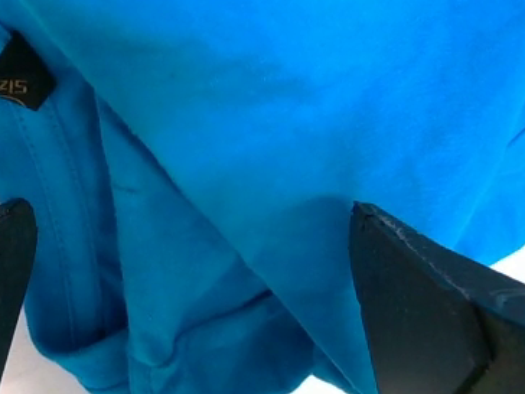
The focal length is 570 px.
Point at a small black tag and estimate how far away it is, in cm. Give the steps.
Position in the image: (16, 77)
Edge pixels: (1, 97), (40, 56)
Apparent size = √((40 - 1)² + (97 - 56)²) = 57 px
True size ≈ 1.3 cm
Depth = focal length · true size / apparent size = 570 · 1.3 / 57 = 13.0 cm
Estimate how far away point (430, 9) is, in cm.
15.4
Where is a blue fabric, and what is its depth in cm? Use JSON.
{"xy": [296, 9], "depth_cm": 13.9}
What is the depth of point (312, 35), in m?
0.142
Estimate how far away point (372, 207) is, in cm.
13.9
